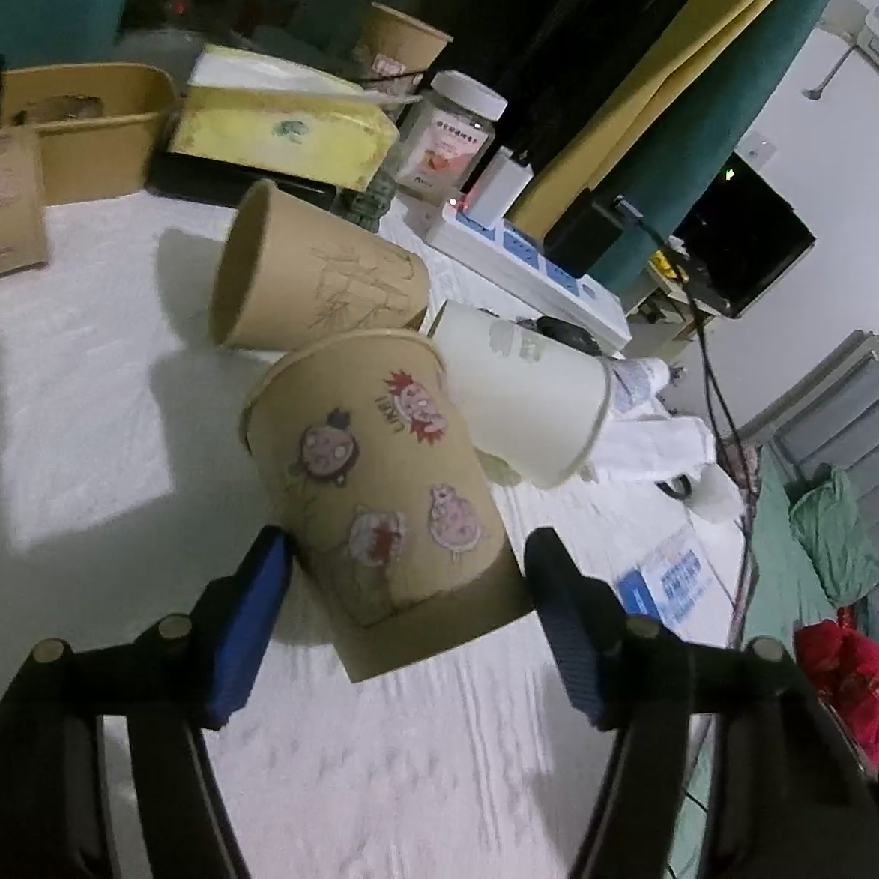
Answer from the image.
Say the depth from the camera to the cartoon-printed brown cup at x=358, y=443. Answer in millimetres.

About 111mm from the camera.

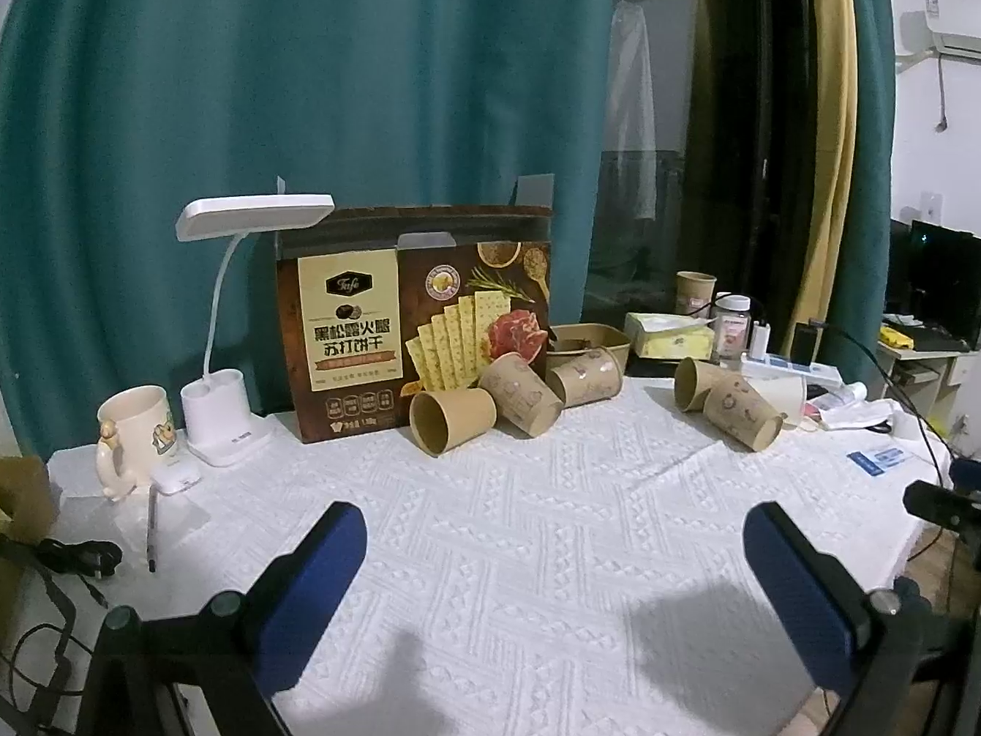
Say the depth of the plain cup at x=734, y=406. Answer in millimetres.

About 515mm from the camera.

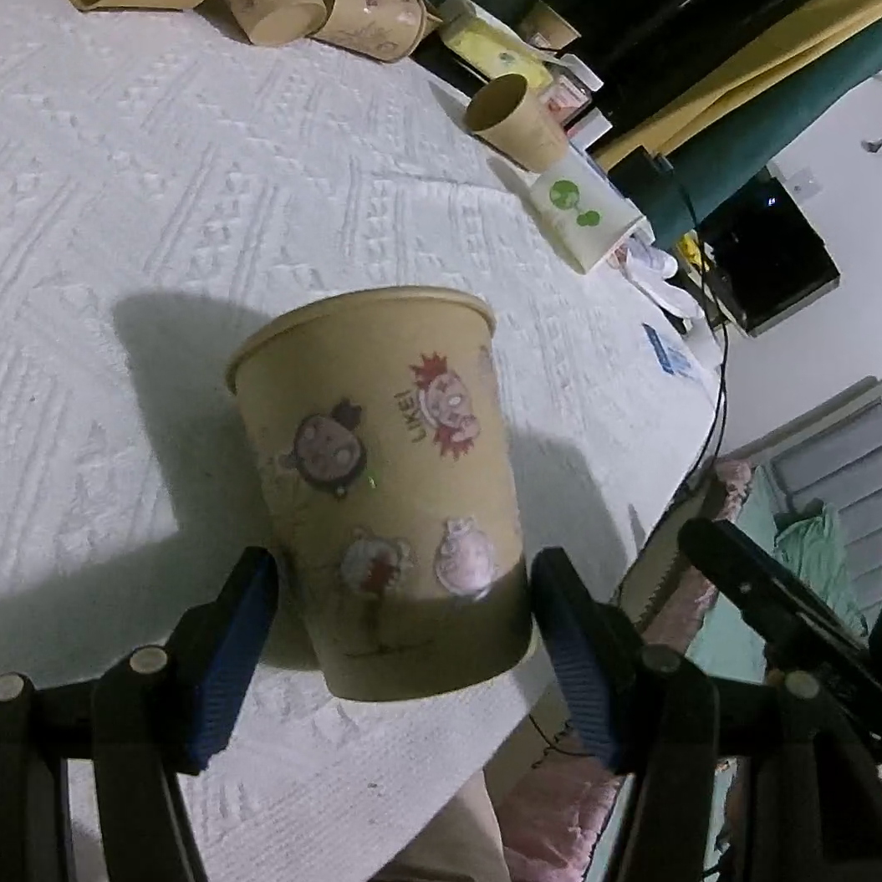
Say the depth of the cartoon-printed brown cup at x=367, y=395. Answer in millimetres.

About 102mm from the camera.

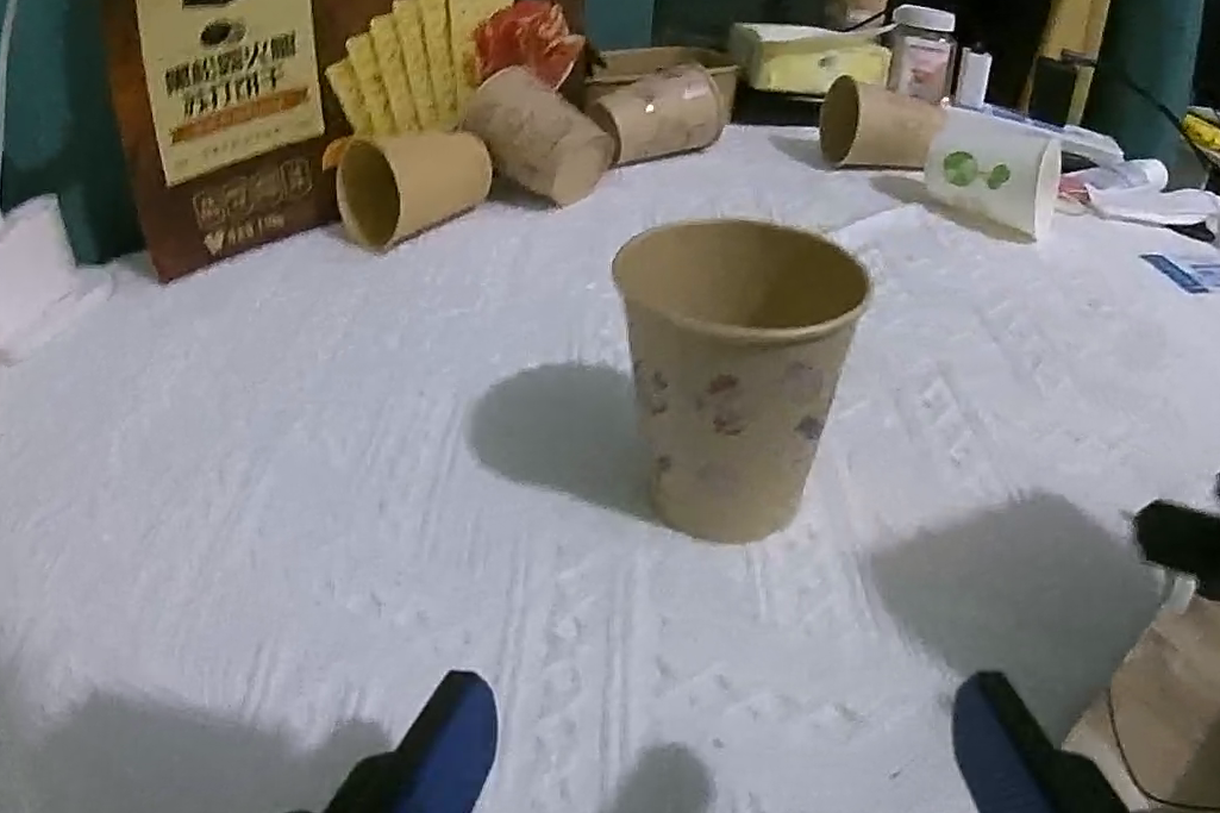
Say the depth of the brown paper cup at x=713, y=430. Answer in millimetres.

About 202mm from the camera.

